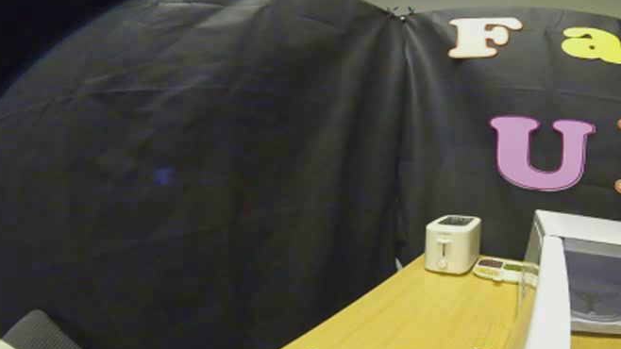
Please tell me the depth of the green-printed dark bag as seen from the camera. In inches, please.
No green-printed dark bag in view, so I can't say.
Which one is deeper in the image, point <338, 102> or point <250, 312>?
Point <338, 102>
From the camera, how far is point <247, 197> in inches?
29.7 inches
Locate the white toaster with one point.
<450, 242>
